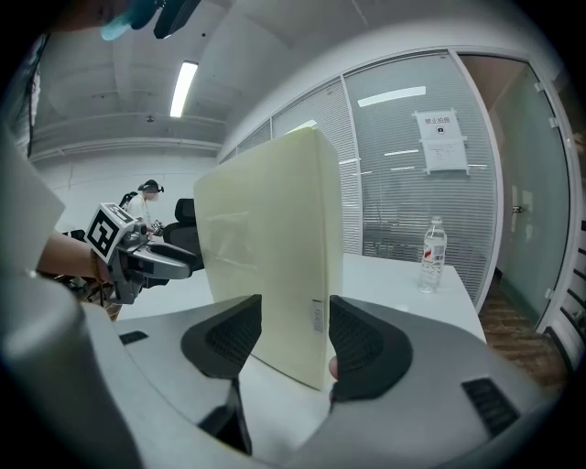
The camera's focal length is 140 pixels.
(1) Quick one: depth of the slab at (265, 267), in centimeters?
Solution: Roughly 13.0 centimeters from the viewpoint.
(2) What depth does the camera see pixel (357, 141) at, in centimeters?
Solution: Pixel (357, 141) sits about 100.0 centimeters away.
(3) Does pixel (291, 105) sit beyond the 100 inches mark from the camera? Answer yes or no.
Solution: no
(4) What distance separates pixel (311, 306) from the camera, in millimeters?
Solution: That's 117 millimeters.
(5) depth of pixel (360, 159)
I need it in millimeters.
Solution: I'd say 1024 millimeters.
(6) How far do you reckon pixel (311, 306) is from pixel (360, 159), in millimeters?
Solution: Close to 1262 millimeters.
